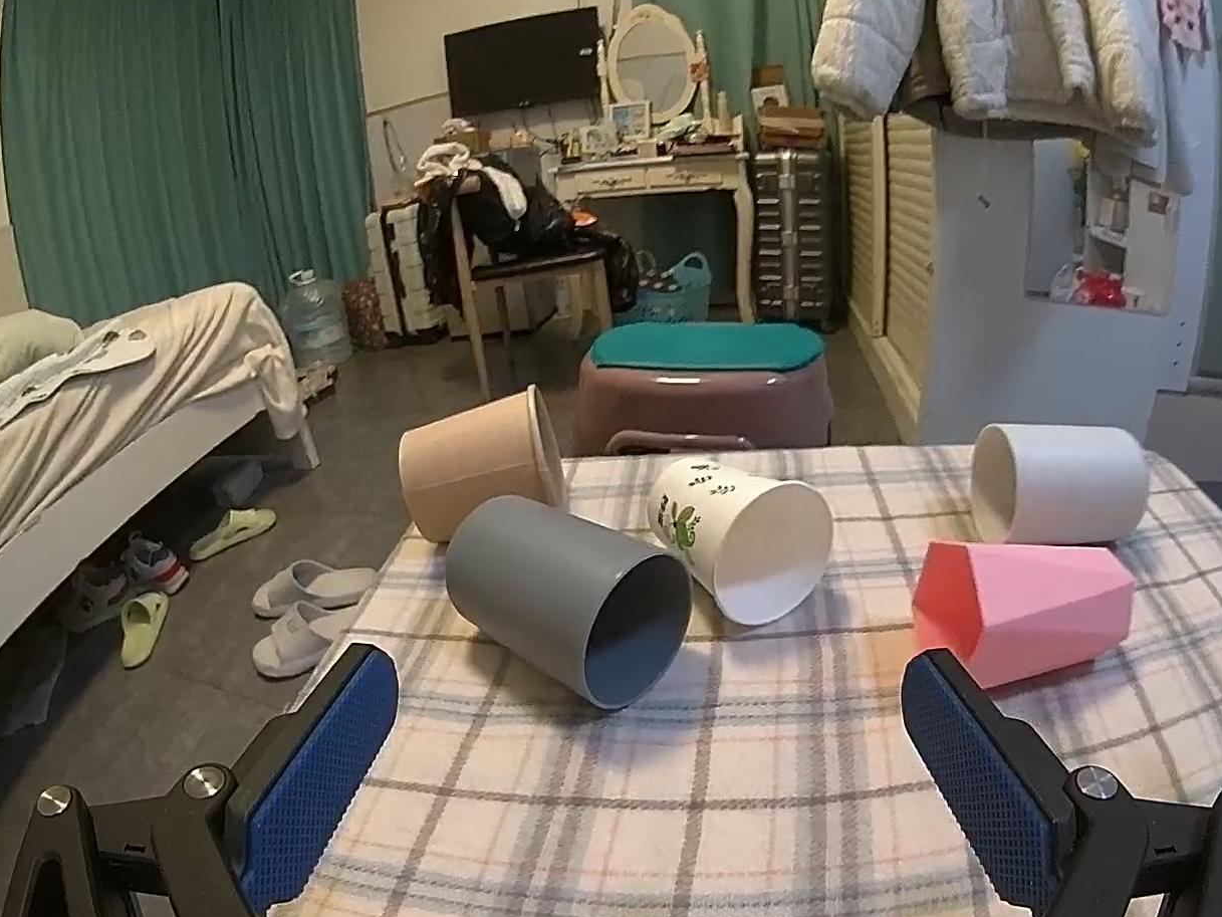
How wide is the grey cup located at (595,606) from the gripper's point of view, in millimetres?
65 mm.

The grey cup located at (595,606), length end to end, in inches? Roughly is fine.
5 in.

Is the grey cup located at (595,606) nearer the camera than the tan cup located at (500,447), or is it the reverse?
The grey cup.

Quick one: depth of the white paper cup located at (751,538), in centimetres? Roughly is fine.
28 cm.

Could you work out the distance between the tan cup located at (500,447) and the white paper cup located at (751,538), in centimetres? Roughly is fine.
15 cm.

